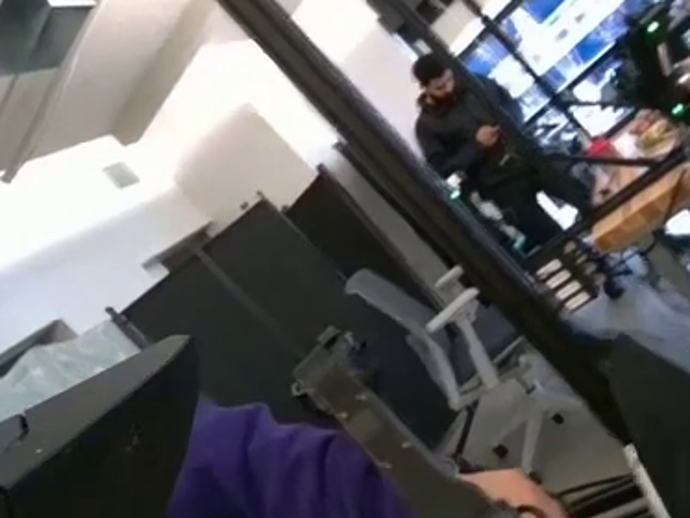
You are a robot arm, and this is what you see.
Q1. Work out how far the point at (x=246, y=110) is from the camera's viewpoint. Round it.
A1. 160 in.

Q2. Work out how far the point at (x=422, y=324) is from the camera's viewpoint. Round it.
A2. 103 in.

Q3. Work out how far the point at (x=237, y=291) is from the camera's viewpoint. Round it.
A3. 127 in.

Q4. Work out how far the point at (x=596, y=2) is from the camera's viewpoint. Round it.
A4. 144 in.

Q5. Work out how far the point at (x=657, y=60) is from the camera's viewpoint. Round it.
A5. 59 in.

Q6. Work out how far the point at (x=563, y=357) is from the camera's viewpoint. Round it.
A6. 24 in.

